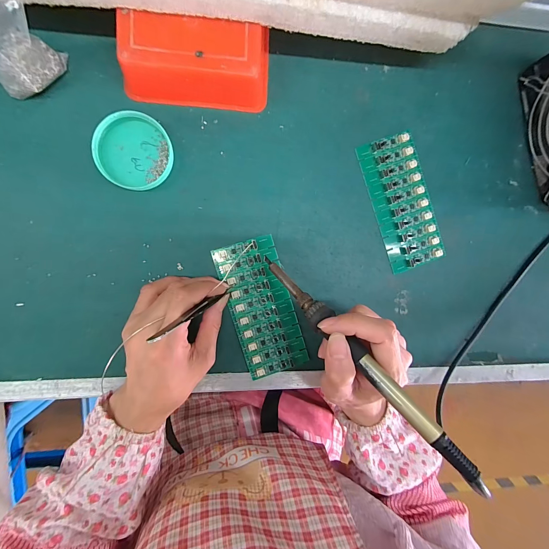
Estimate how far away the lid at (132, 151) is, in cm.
25.6
